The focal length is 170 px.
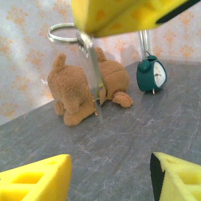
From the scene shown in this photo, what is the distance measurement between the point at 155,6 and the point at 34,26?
54.0 centimetres

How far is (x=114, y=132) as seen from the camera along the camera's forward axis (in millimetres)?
352

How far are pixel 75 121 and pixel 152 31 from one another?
56.9cm

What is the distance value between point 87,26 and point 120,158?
0.252 m

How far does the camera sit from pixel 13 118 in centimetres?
54.7

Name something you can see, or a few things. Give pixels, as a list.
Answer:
- key (95,84)

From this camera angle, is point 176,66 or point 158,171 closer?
point 158,171

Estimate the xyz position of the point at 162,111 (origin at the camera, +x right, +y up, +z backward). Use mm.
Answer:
(144, -27, -373)

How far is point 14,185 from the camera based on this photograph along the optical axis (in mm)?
62

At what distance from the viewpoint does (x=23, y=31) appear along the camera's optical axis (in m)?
0.510

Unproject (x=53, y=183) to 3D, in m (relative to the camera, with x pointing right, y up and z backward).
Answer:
(-0.020, -0.035, -0.070)

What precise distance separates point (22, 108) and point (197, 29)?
66.8 centimetres

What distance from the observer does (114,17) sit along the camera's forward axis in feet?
0.238

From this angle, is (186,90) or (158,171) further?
(186,90)

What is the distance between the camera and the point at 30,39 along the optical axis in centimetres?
52.5

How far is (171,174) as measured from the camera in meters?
0.065

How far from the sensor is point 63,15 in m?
0.562

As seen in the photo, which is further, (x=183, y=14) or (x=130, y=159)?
(x=183, y=14)
